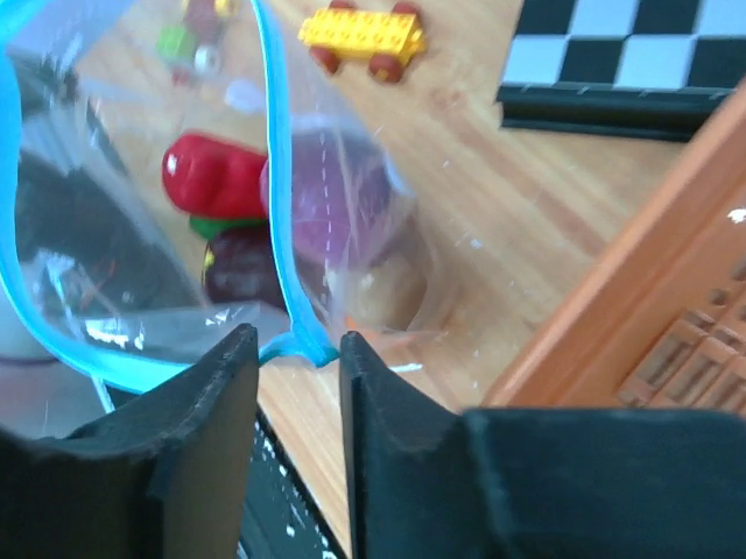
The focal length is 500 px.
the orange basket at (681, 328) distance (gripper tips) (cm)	25.2
